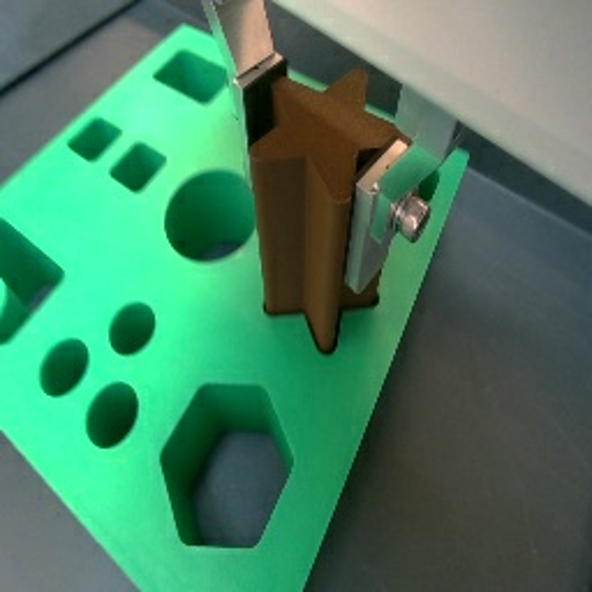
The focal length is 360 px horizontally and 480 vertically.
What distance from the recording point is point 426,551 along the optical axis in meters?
0.168

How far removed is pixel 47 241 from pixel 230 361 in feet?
0.374

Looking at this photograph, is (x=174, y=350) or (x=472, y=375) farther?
(x=472, y=375)

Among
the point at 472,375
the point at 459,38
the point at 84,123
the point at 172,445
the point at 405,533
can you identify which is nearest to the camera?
the point at 459,38

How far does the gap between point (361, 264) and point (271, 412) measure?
6.6 cm

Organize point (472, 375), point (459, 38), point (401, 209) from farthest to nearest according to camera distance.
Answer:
point (472, 375) → point (401, 209) → point (459, 38)

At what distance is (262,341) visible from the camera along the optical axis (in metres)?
0.159

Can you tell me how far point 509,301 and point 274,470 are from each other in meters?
0.167

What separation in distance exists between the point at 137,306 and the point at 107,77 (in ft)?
0.827

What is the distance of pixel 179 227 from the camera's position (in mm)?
209

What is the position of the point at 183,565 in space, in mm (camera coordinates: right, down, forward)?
(-36, 70, 124)

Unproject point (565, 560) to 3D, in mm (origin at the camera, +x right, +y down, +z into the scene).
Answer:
(128, 92, 167)

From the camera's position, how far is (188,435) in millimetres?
157

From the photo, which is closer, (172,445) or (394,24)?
(394,24)

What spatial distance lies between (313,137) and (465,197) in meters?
0.194

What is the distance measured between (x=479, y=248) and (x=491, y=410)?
0.089 meters

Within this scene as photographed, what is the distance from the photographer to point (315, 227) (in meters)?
0.121

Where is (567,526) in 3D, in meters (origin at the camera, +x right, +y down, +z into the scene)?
(0.134, 0.083, 0.173)

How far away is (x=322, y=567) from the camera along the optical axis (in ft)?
0.545

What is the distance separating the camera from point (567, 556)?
0.168 m

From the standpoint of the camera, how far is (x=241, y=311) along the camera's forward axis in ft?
0.546

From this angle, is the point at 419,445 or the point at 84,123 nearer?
the point at 419,445

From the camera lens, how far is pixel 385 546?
170 mm
